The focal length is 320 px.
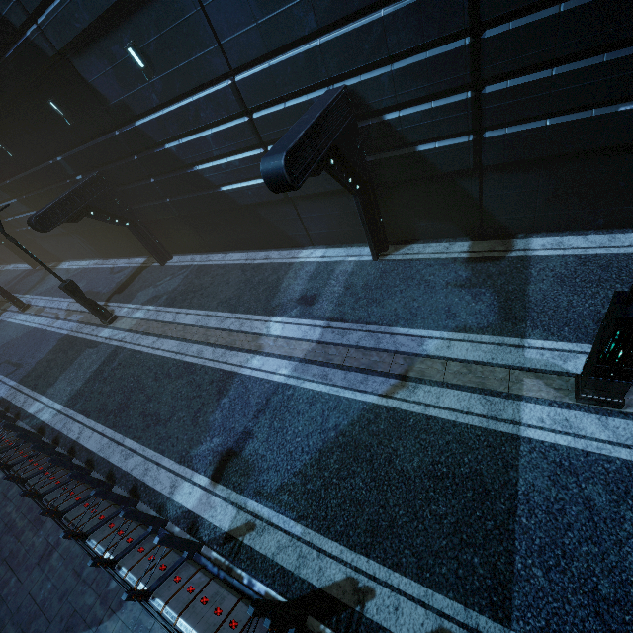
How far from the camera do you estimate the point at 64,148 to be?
554 inches

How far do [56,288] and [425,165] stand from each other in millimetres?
23884

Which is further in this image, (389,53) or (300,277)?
(300,277)

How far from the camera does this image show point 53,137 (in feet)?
45.2

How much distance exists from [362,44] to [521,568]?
1017 centimetres

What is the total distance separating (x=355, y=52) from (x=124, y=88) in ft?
26.6

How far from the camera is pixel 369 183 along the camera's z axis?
913 cm

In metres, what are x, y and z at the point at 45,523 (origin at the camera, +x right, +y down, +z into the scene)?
(-7.29, 5.59, 8.53)

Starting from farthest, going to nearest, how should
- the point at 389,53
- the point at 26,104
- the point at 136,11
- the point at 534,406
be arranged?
the point at 26,104, the point at 136,11, the point at 389,53, the point at 534,406

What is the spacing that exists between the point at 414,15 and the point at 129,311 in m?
15.0

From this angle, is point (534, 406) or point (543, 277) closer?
point (534, 406)

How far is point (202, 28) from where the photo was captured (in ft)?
26.6

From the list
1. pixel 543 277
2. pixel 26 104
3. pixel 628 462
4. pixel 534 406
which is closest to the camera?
pixel 628 462

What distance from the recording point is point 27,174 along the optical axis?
1658 cm

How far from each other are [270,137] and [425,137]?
4511 millimetres

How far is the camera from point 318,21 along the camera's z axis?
7.07m

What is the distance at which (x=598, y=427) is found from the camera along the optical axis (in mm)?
5492

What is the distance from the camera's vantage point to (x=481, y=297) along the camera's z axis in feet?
26.8

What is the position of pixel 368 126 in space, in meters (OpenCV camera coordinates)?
(1.34, -4.92, 8.17)

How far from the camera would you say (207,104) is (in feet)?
31.1

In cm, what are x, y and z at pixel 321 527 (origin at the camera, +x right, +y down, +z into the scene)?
(10, 404, 605)

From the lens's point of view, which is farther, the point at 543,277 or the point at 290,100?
the point at 290,100

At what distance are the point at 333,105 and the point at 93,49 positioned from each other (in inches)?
333
